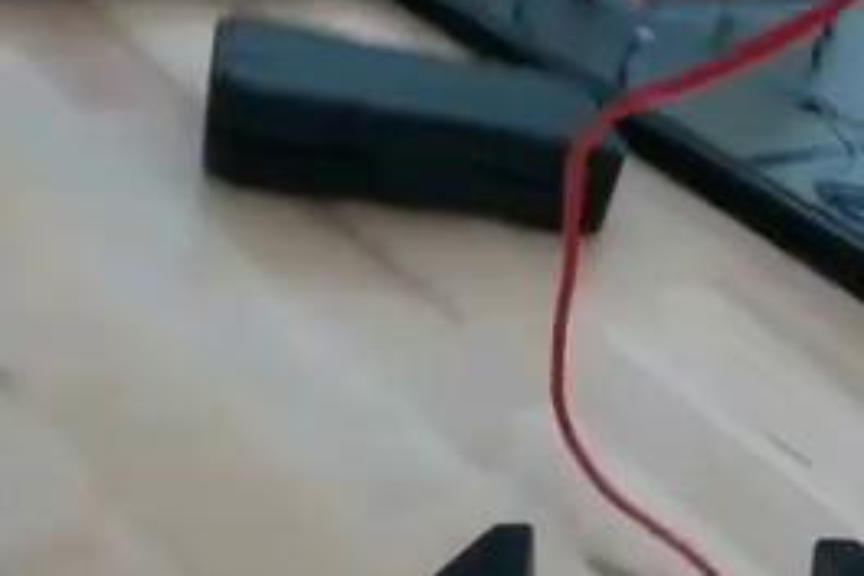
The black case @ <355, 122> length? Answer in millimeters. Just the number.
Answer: 129
